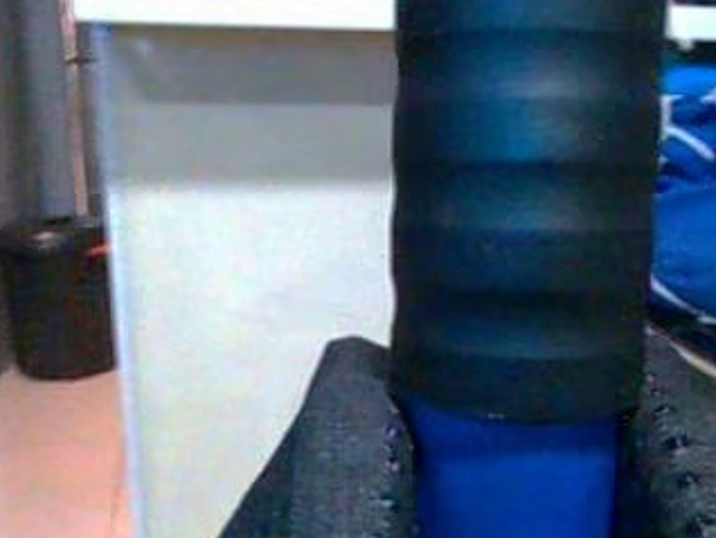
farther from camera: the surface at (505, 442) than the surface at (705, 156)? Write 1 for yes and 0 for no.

0

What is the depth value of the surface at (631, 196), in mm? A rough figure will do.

73 millimeters.

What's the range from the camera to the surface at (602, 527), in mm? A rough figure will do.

74 millimeters.

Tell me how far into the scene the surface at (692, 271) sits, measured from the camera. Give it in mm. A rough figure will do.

845 millimeters.

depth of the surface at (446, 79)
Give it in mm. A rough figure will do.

72 millimeters.

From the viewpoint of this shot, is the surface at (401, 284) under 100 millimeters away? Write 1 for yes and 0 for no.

1

